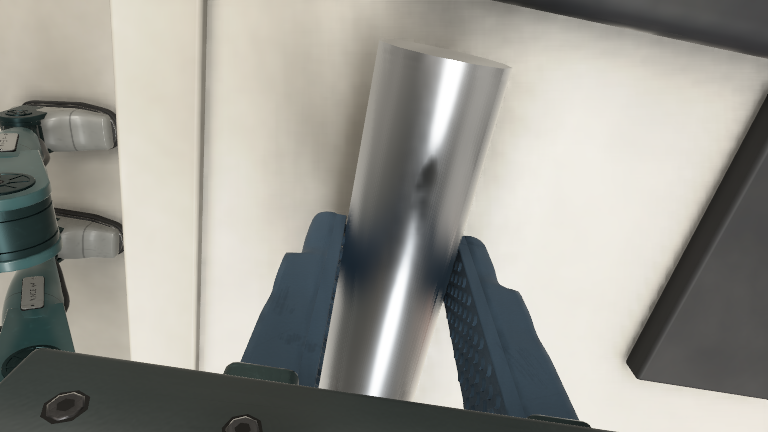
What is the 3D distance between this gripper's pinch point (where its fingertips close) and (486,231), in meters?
0.05

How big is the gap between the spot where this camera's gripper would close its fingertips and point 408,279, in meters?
0.03

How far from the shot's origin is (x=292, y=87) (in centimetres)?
16.1

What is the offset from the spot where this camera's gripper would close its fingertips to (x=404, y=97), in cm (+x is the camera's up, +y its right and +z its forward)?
(4.0, 0.1, -4.3)

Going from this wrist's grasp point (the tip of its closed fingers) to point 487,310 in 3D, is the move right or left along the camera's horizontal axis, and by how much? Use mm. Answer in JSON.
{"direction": "right", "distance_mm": 22}

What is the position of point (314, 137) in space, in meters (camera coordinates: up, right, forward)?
(0.029, -0.026, 0.168)

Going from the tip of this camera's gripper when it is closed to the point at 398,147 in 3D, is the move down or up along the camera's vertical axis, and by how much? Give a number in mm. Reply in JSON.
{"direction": "up", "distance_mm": 29}

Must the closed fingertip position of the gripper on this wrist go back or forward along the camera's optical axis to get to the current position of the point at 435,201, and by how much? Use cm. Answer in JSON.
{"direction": "back", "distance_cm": 3.4}

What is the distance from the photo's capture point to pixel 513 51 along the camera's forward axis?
15.5cm

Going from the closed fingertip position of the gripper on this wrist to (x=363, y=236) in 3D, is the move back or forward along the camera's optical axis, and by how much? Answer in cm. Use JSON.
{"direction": "back", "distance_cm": 2.5}

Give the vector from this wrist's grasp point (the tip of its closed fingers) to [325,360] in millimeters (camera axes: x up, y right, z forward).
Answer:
(-38, -24, 3)

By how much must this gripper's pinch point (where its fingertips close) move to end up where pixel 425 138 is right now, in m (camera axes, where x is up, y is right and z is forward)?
(0.030, 0.006, -0.041)

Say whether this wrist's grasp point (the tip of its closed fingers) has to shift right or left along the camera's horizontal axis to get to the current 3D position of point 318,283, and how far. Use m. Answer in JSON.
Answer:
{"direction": "left", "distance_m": 0.019}

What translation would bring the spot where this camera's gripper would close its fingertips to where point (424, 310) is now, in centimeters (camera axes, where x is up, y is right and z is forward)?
(-1.7, 0.8, -1.6)

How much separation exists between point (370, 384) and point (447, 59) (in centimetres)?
10.0

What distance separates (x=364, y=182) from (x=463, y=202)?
28 mm

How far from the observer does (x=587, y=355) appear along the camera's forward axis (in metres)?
0.21

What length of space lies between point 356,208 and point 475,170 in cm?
3.5

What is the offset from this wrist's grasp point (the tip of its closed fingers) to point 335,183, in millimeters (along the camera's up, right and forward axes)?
(24, -23, 24)

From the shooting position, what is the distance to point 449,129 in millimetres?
110
